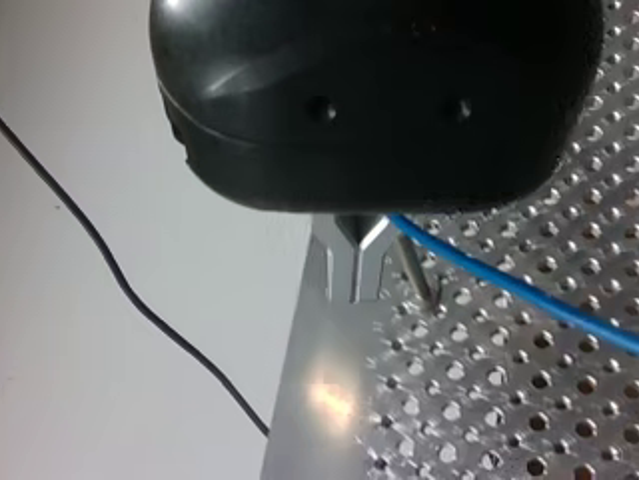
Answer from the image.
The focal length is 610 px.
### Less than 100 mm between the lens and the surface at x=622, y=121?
no

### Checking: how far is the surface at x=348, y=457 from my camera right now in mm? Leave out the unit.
302

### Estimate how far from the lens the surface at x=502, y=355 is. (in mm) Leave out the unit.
301

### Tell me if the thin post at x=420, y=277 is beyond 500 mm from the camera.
no

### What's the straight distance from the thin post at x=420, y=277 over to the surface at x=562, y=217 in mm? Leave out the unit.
87

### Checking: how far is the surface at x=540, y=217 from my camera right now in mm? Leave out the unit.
326

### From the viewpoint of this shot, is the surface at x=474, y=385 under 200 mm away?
no

